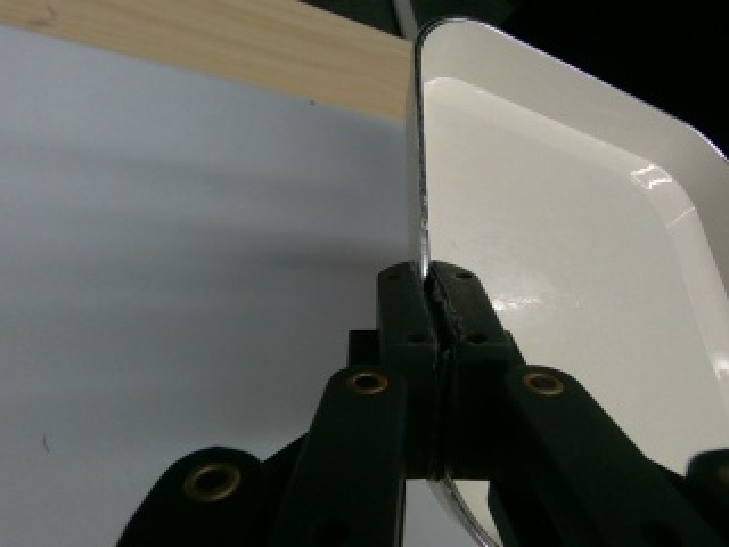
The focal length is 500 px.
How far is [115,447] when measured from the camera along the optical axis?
14.6 cm

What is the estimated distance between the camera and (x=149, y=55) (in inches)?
8.93

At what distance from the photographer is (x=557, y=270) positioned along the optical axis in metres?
0.169

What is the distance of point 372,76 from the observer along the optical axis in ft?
1.011

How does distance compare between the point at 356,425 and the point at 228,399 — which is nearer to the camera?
the point at 356,425

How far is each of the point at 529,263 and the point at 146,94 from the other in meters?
0.160

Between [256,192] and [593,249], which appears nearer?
[593,249]

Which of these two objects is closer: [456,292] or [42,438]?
[456,292]

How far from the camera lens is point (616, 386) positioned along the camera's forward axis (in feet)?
0.503

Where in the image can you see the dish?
(579, 249)

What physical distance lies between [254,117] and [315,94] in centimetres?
6.6

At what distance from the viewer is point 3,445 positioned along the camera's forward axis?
134 millimetres

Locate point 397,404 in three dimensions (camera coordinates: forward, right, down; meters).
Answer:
(0.064, 0.004, 0.017)

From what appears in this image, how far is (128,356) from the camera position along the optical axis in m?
0.157

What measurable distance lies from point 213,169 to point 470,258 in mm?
110

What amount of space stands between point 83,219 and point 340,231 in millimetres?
99

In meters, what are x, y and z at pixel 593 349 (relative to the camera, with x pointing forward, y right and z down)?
(0.159, 0.075, 0.025)

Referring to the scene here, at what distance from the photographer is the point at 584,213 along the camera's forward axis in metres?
0.187
